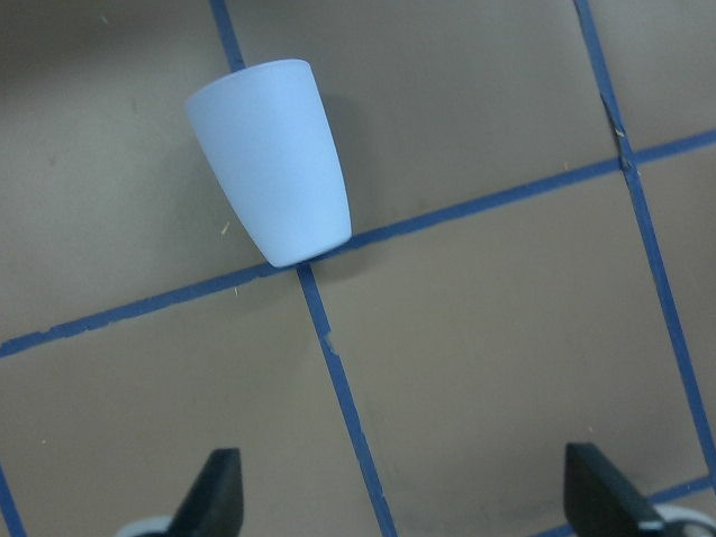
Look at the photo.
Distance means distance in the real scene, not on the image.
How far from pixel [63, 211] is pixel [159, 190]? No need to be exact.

6 cm.

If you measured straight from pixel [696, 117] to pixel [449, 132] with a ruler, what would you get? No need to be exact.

18 cm.

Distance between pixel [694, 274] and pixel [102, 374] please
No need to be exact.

42 cm.

